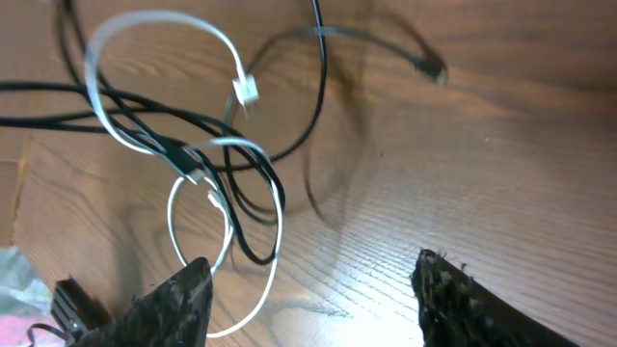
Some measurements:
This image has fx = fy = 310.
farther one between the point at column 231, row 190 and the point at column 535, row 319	the point at column 231, row 190
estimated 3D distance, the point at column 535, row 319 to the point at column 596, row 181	0.09 meters
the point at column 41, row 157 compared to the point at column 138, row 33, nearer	the point at column 138, row 33
